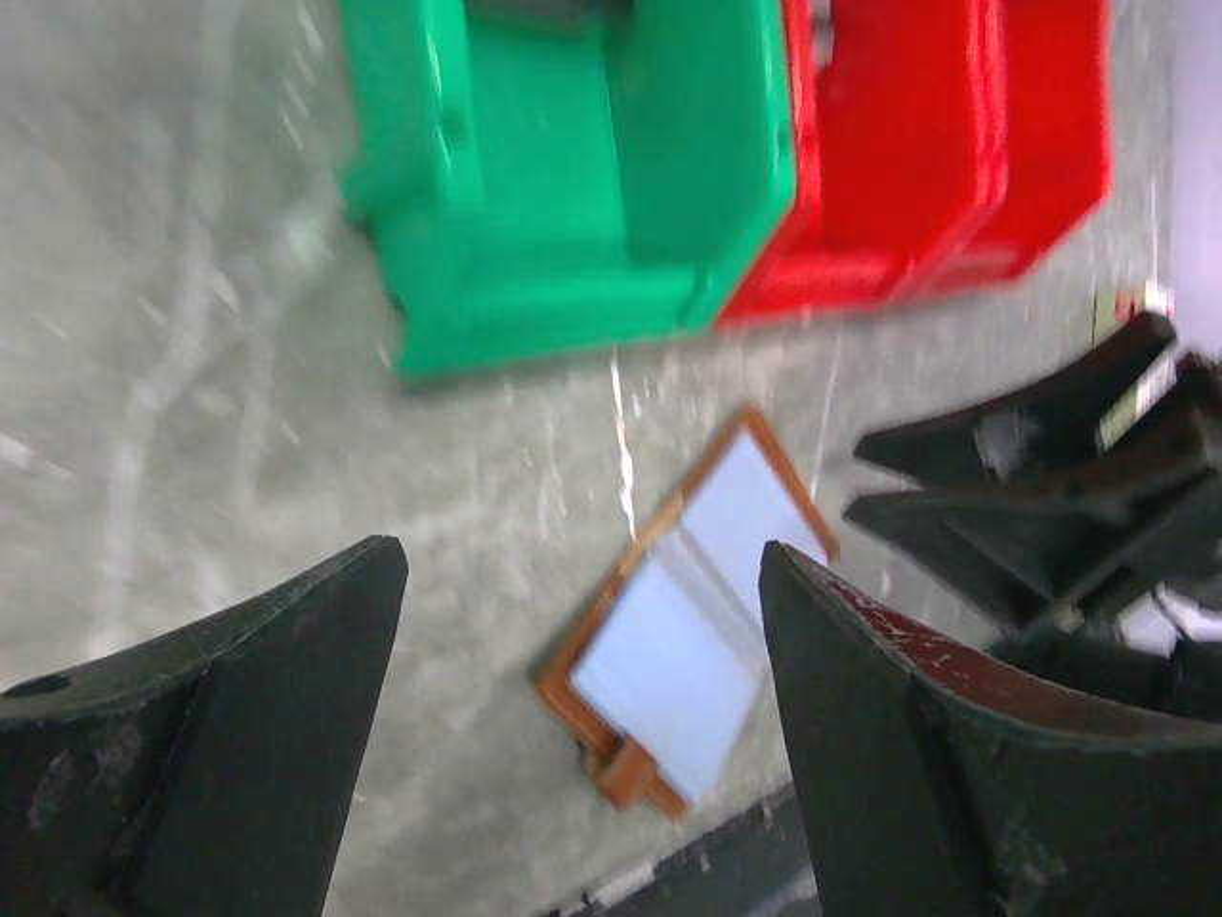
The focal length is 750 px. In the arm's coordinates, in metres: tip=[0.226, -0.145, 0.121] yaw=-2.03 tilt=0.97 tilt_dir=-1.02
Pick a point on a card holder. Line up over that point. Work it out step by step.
Card holder: pixel (690, 616)
Where the gripper would land: (390, 493)
Offset right in the image ≈ 0.124 m
Offset up in the image ≈ -0.060 m
Image right, in the arm's axes = (cos(yaw), sin(yaw)) = (cos(-2.03), sin(-2.03)) = (-0.443, -0.896)
Image up, in the arm's axes = (-sin(yaw), cos(yaw)) = (0.896, -0.443)
Move = offset right × image right + offset up × image up = 0.124 × (-0.443, -0.896) + (-0.060) × (0.896, -0.443) = (-0.109, -0.085) m
Goal = tip + move = (0.226, -0.145) + (-0.109, -0.085) = (0.117, -0.230) m
Distance to move = √((-0.109)² + (-0.085)²) = 0.138 m
Lined up before the move (within 0.02 m)? 0.138 ≥ 0.02, so no
